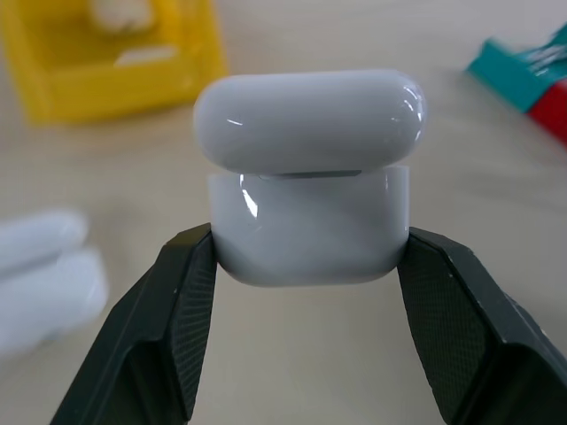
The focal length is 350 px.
(1) From where this photo was taken, how far away is the point at x=319, y=278?
A. 149 mm B. 253 mm C. 88 mm
Solution: C
(2) How far back from the lens is the point at x=348, y=269?
A. 87 mm B. 189 mm C. 40 mm D. 409 mm
Solution: A
(3) What's the distance to the point at x=198, y=345 from the camera position?
A. 74 mm B. 155 mm
Solution: A
(4) Camera distance of the point at x=207, y=292?
A. 22 mm B. 43 mm C. 84 mm
Solution: C
